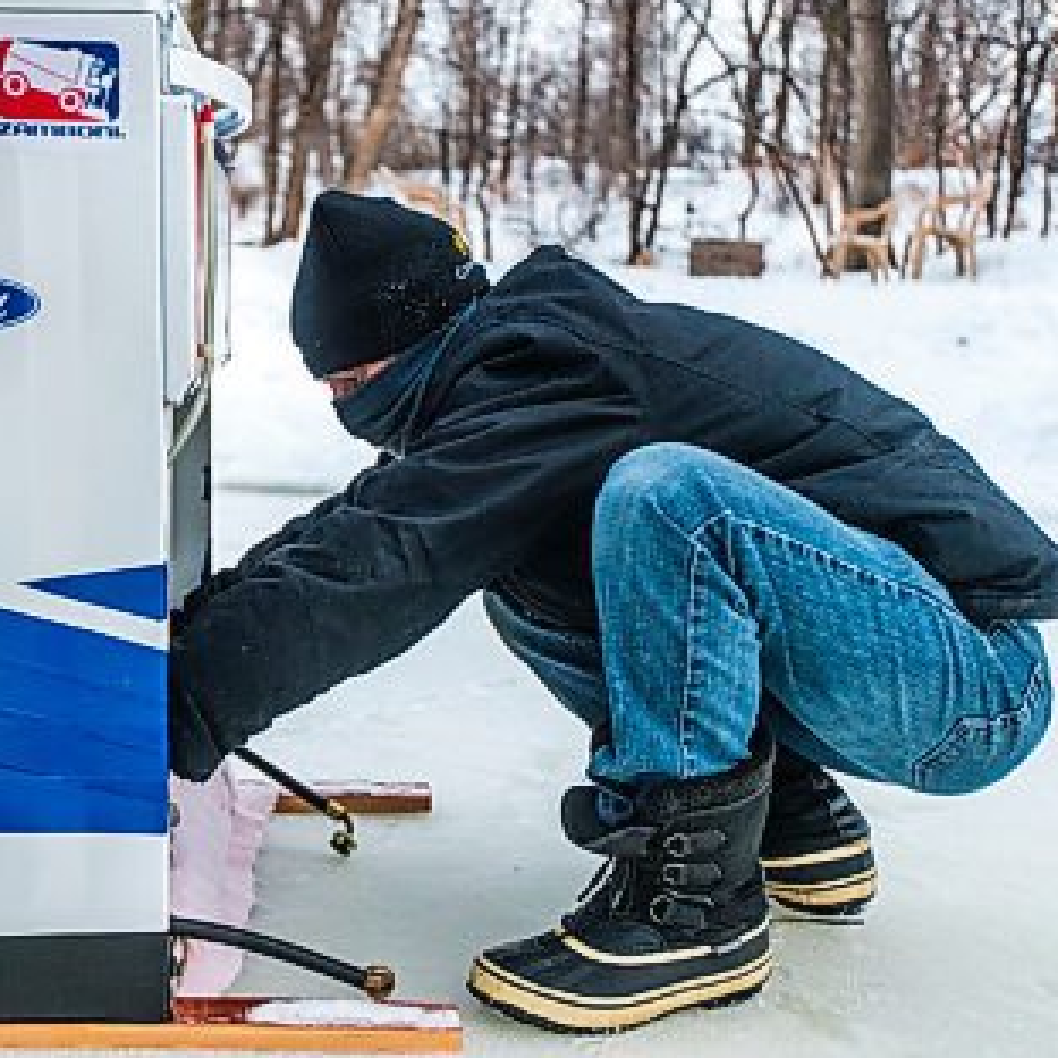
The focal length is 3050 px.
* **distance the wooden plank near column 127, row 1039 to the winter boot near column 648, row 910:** 1.8 feet.
